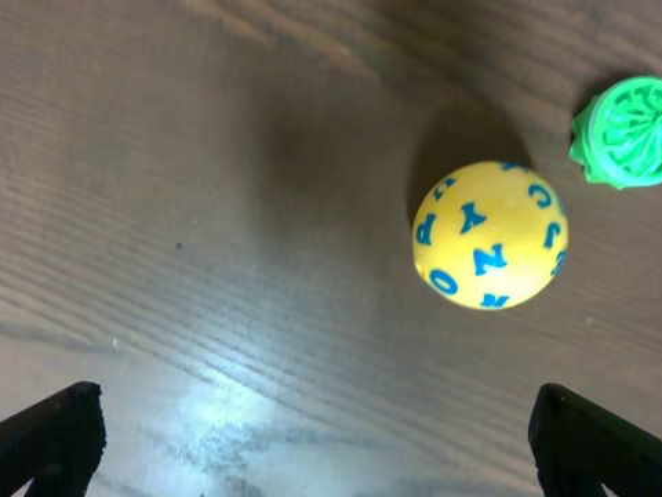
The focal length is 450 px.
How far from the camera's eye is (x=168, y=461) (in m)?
0.237

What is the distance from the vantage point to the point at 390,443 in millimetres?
243

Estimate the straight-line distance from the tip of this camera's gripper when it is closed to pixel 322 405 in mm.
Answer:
154

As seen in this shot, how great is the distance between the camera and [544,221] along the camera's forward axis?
18.0 cm

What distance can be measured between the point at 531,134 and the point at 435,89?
57mm

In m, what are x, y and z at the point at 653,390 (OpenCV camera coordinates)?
(0.175, 0.077, 0.249)

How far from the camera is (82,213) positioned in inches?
9.11

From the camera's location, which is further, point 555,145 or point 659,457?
point 555,145

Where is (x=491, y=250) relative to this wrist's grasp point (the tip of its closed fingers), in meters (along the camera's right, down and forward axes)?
(0.068, -0.033, 0.084)

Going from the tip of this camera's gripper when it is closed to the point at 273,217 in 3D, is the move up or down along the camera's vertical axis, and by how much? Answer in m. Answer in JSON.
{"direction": "up", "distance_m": 0.050}

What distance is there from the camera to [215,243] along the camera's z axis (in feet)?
0.772

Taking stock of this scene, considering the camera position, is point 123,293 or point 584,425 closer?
point 584,425

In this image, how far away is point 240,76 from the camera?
0.233 meters

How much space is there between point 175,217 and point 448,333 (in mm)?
158

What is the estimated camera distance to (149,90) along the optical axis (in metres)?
0.231

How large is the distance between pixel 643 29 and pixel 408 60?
0.126 meters

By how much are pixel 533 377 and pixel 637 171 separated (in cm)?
11.6

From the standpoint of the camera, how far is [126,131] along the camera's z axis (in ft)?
0.759

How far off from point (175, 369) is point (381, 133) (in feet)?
0.546

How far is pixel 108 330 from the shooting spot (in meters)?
0.234

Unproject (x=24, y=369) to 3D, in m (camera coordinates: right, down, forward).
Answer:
(-0.165, 0.065, 0.232)

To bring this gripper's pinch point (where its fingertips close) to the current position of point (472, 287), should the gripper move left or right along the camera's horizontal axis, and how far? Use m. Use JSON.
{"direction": "right", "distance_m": 0.064}

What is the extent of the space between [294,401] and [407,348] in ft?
0.219

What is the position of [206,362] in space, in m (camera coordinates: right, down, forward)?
(-0.067, 0.061, 0.237)

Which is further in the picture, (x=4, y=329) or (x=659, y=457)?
(x=4, y=329)
